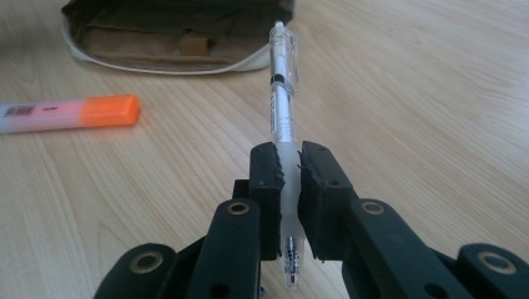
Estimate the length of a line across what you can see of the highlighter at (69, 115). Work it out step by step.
True span ≈ 2.3 cm
Edge pixels: (68, 99), (70, 127)
Span in the image = √((70 − 68)² + (127 − 99)²) = 28 px
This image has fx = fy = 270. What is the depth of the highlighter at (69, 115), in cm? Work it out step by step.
Distance = focal length × true span / span in the image = 270 × 2.3 / 28 = 22.2 cm
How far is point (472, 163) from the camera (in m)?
0.17
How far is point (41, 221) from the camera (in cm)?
17.6
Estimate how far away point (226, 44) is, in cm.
23.6
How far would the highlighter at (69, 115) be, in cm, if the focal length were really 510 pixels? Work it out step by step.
Distance = focal length × true span / span in the image = 510 × 2.3 / 28 = 41.9 cm
